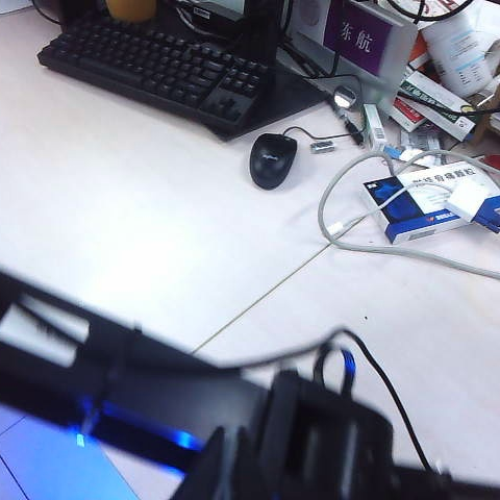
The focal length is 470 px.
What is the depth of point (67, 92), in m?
0.749
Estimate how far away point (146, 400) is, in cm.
17.2
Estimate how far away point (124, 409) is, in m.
0.167
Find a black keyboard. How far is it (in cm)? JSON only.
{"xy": [203, 83], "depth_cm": 71.8}
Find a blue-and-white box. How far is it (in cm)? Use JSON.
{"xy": [417, 214], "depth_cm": 62.1}
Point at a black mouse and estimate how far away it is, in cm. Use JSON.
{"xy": [273, 151], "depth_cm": 65.3}
